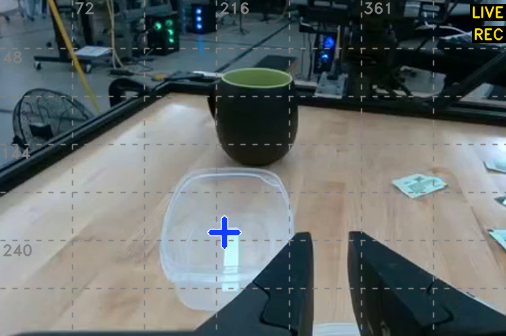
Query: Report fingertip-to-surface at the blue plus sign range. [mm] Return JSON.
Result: {"value_mm": 264}
